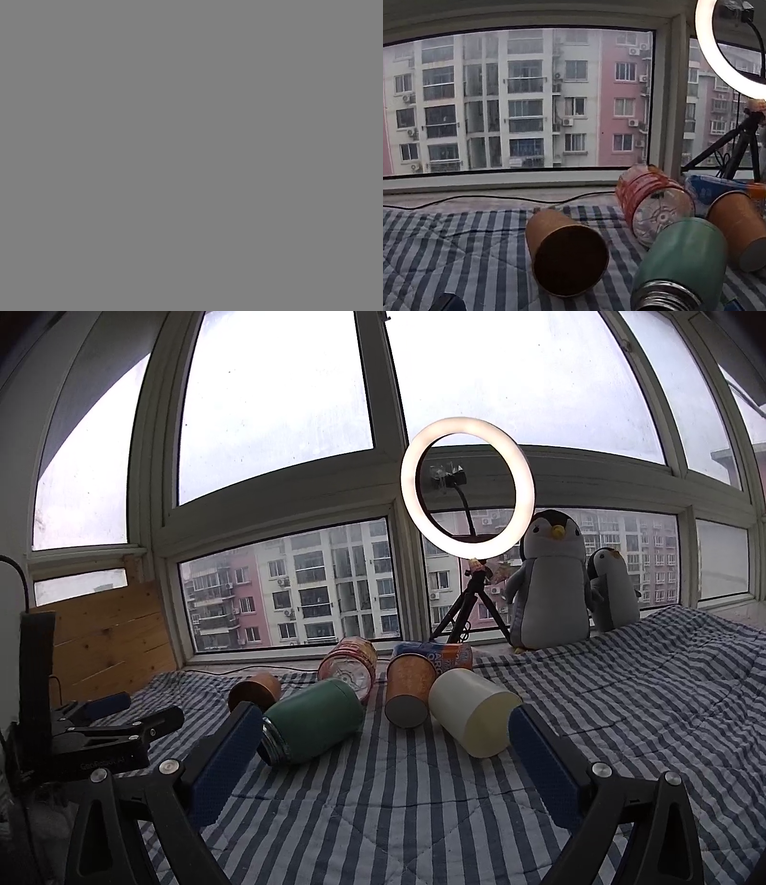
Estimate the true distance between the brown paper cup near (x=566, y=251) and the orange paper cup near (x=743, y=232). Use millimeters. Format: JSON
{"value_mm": 197}

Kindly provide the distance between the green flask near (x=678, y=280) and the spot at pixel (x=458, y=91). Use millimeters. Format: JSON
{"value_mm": 538}

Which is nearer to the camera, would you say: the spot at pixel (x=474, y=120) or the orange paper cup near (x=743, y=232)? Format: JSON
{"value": "orange paper cup near (x=743, y=232)"}

